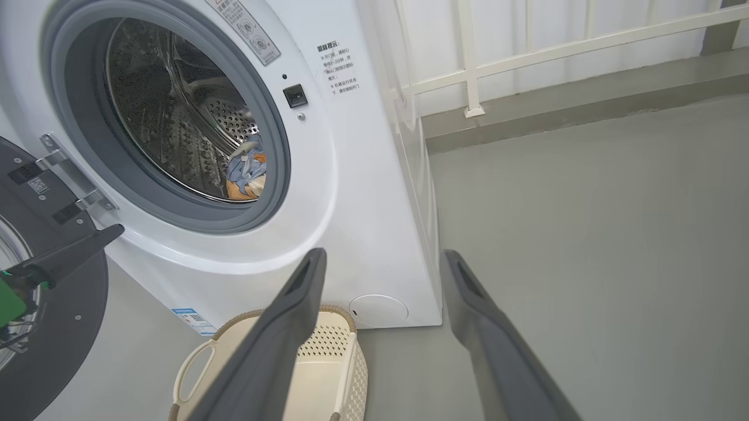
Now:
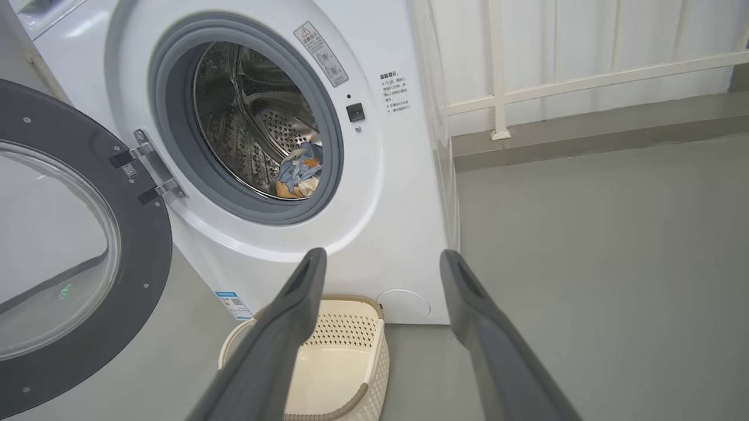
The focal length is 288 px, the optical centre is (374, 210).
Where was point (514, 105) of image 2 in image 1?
[486, 79]
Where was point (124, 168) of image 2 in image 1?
[30, 184]
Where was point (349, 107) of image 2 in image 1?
[286, 91]
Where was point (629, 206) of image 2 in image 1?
[610, 180]
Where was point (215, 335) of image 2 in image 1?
[180, 353]
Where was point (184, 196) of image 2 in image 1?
[113, 208]
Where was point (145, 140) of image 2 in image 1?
[55, 147]
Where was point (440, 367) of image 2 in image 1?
[421, 374]
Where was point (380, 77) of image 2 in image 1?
[318, 49]
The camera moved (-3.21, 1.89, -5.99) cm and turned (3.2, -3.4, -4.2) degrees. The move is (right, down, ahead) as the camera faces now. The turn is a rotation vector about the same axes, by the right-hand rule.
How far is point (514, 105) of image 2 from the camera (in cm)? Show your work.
In image 1: (486, 79)
Lens distortion: small
With the camera's turn undone = (486, 79) rotated by (-3.2, 3.4, 4.2) degrees = (512, 104)
Parallax in x = 512 - 514 = -2 px, too small to triangulate
Depth ≈ 110.1 cm
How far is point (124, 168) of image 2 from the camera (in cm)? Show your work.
In image 1: (30, 184)
Lens distortion: too large to triangulate
Depth ≈ 44.2 cm
